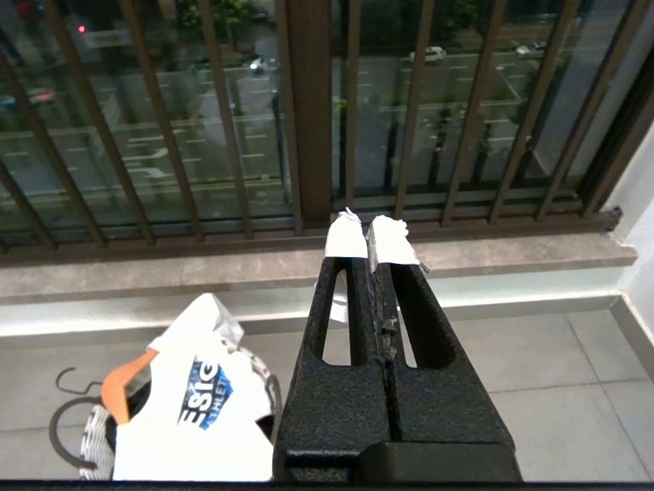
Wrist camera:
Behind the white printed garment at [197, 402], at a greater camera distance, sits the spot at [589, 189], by 27.6 cm.
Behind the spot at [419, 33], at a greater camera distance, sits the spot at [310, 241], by 36.3 cm.
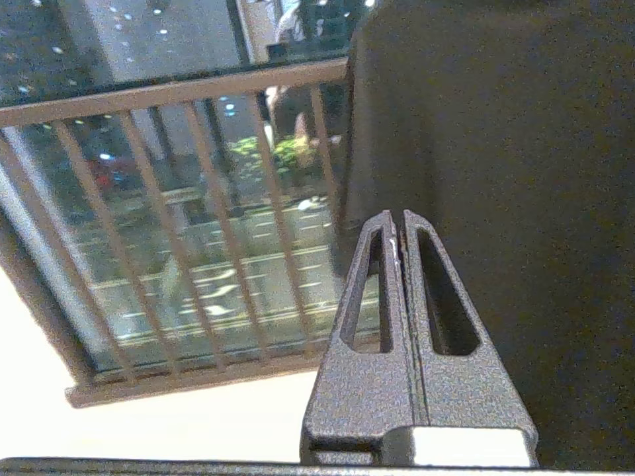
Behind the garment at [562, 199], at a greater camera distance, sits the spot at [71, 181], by 54.9 cm.
